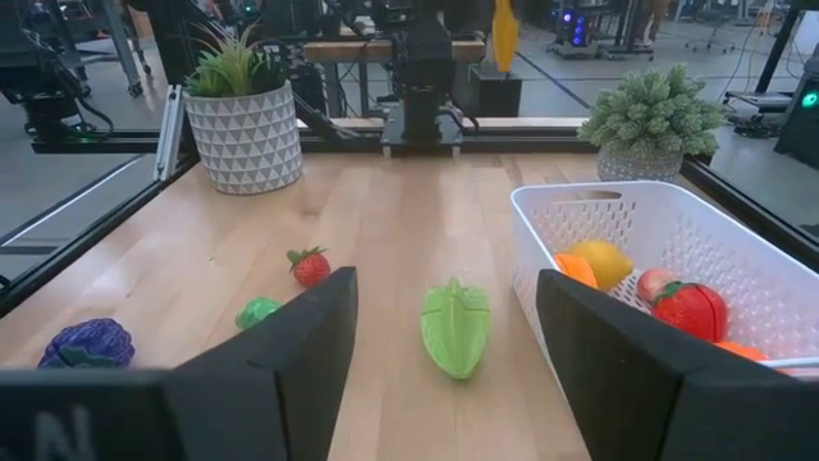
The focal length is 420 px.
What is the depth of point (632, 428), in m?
0.07
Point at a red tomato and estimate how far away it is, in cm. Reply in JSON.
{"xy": [689, 306], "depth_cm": 29.0}
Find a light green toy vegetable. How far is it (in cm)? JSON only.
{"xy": [456, 305], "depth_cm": 29.7}
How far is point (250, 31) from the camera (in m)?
0.49
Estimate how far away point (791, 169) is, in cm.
263.6
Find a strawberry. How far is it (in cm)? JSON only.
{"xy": [311, 266], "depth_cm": 36.2}
